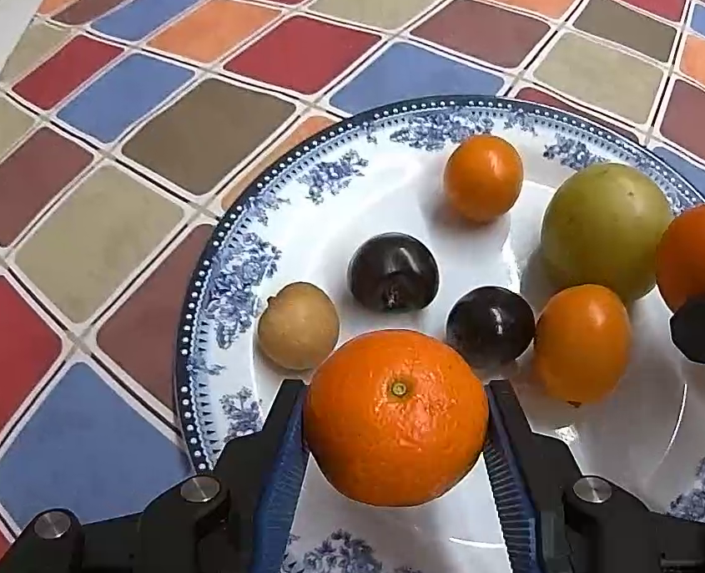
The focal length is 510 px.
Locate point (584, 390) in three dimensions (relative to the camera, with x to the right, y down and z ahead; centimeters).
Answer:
(6.8, 3.1, 13.9)

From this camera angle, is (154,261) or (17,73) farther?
(17,73)

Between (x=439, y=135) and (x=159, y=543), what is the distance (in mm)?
188

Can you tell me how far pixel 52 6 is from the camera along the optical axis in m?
0.351

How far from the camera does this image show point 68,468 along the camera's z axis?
0.509 feet

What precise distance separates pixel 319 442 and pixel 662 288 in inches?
4.14

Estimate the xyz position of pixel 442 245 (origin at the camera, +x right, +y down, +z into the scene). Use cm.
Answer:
(3.3, -1.5, 18.8)

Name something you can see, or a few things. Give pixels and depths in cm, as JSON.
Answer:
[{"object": "small tan fruit", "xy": [296, 327], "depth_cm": 15.4}, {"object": "large orange", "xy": [397, 419], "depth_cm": 9.4}, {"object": "green-yellow fruit", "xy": [606, 230], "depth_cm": 14.6}, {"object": "checked tablecloth", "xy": [300, 48], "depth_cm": 26.8}]

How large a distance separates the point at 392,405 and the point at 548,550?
40 millimetres

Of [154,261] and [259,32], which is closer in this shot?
[154,261]

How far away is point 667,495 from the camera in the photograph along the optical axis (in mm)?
130

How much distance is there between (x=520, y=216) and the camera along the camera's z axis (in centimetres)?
19.2

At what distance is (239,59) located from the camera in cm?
26.7

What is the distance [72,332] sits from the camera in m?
0.183

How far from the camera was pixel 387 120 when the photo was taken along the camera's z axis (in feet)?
0.695

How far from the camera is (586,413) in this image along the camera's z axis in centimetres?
15.1

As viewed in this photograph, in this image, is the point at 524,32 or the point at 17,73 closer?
the point at 524,32

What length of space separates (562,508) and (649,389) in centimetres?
10.4
